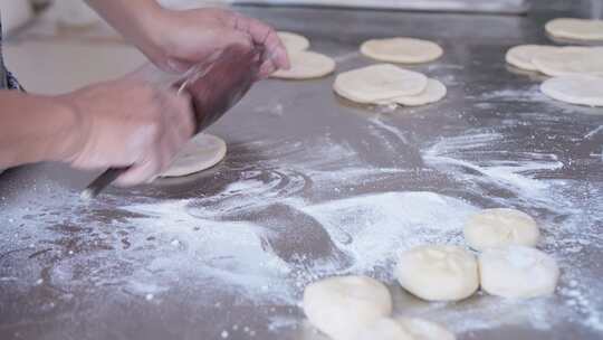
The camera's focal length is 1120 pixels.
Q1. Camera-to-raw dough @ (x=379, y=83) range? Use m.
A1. 1.198

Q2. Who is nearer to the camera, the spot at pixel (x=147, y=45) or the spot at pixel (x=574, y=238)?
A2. spot at pixel (x=574, y=238)

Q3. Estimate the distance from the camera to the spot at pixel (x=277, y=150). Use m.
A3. 1.085

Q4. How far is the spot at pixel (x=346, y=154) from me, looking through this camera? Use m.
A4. 1.074

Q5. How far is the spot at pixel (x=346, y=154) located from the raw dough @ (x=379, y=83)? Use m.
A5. 0.151

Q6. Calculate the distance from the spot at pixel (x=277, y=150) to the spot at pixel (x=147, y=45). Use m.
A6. 0.162

